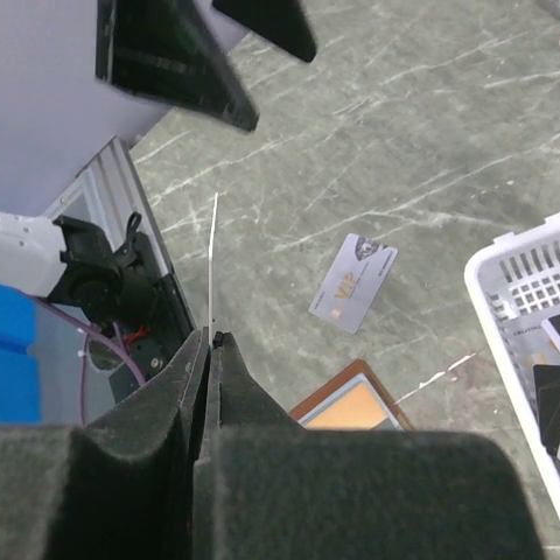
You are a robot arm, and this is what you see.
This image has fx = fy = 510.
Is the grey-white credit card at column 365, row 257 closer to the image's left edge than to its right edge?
no
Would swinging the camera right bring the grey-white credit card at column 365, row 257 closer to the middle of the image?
yes
